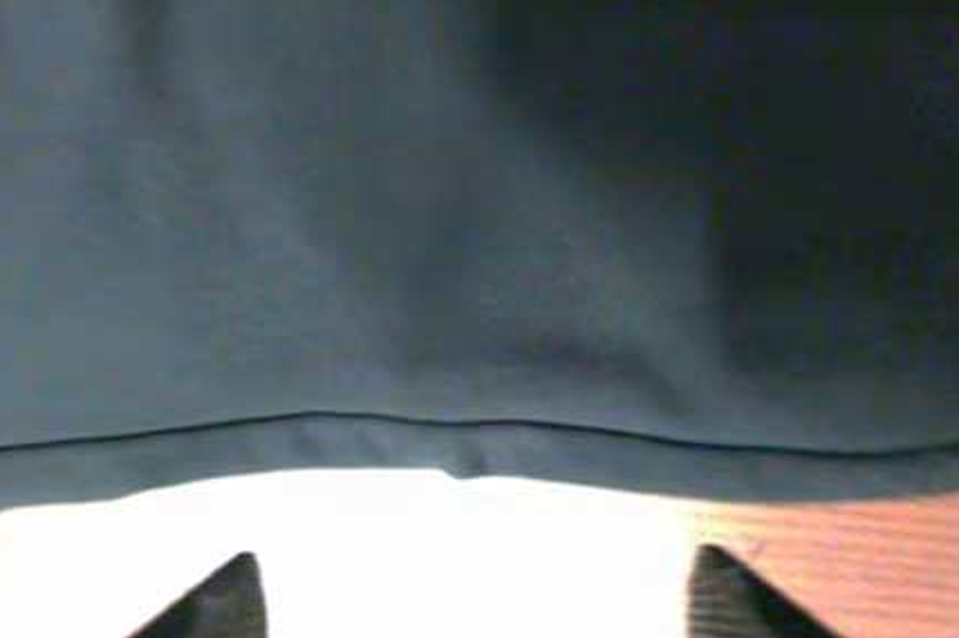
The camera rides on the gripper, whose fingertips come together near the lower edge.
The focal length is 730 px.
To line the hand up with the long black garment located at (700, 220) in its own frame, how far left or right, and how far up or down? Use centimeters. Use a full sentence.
The sideways and vertical offset from the gripper's axis to the long black garment located at (700, 220) is 3.8 centimeters right and 3.9 centimeters up.
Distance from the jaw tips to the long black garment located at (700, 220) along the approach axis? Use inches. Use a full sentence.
Along the tool axis, the long black garment located at (700, 220) sits beyond the tool tip by 1.9 inches.
